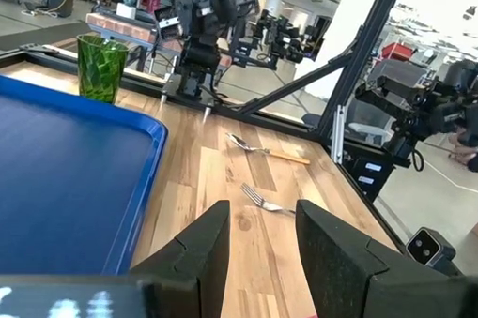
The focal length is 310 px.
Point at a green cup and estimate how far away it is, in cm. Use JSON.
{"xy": [101, 53], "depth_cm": 52.8}
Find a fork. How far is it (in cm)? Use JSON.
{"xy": [262, 203], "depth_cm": 45.6}
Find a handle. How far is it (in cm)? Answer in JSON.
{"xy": [277, 154], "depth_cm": 64.4}
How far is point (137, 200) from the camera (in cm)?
37.0
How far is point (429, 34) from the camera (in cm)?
363.4
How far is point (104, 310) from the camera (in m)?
0.036
